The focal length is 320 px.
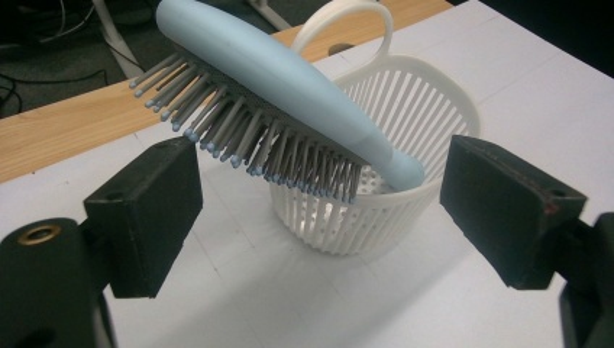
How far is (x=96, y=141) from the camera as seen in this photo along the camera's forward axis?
0.964 feet

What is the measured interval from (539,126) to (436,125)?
0.187m

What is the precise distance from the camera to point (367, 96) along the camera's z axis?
0.788ft

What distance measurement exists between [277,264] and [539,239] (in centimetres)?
17.9

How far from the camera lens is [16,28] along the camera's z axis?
4.037 feet

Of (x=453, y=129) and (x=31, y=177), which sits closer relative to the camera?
(x=453, y=129)

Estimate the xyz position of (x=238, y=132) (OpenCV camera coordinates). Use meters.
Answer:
(-0.024, -0.014, 0.109)

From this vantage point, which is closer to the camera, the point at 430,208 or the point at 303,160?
the point at 303,160

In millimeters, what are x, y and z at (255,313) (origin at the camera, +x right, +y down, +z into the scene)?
(-34, 91, 205)

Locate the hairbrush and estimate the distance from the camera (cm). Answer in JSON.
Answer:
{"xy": [290, 93], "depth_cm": 9.6}

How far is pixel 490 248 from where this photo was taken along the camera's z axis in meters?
0.083

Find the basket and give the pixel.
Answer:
(404, 145)

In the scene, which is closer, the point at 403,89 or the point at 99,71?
the point at 403,89

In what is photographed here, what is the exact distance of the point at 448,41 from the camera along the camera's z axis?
0.417 m

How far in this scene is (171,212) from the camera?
0.082 meters

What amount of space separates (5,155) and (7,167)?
0.049ft

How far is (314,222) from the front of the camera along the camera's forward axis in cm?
19.8

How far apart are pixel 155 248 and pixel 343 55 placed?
351mm

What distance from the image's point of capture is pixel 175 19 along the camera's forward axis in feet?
0.313
